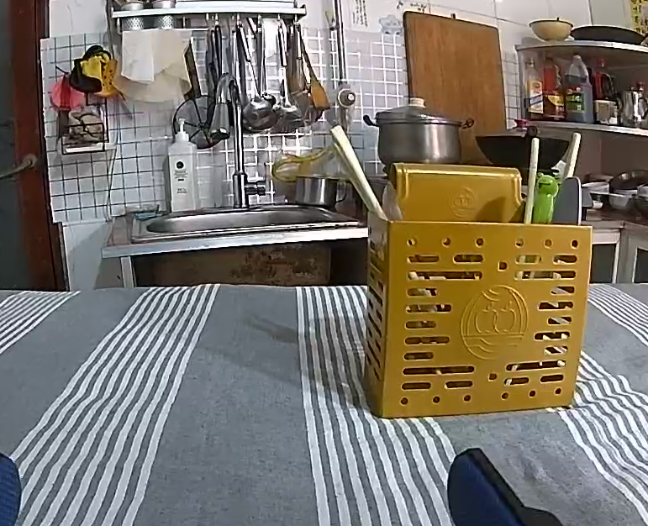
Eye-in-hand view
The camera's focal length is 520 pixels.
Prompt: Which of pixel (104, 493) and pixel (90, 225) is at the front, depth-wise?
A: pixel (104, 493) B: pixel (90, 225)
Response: A

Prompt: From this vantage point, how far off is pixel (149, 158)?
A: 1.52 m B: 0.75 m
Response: A

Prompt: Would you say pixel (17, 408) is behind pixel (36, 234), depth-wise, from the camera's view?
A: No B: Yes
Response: A

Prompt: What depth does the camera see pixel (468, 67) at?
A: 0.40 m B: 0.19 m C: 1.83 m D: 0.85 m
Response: C

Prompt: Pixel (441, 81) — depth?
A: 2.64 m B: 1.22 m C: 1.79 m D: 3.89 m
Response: C

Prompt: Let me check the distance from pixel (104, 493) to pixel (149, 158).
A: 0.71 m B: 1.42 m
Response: B

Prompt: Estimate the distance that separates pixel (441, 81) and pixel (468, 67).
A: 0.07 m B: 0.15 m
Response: B

